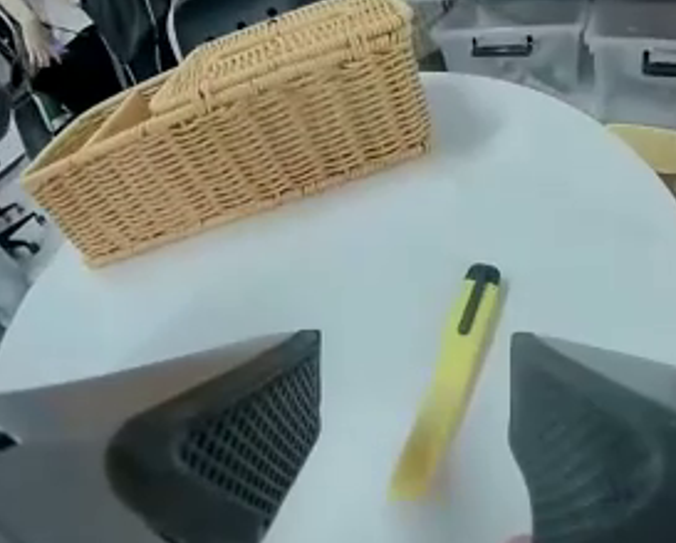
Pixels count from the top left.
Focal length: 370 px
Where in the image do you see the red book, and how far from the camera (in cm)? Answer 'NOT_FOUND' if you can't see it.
NOT_FOUND
In this picture, how far from the camera is the knife? Answer 'NOT_FOUND' if you can't see it.
14.8 cm
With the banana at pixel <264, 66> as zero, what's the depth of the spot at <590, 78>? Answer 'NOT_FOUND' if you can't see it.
NOT_FOUND
